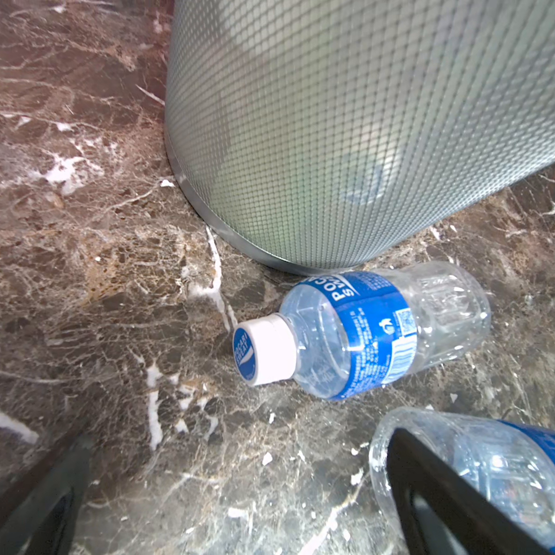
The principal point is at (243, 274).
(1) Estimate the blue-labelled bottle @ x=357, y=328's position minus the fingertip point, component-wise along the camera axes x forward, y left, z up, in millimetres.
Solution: (57, -59, 23)
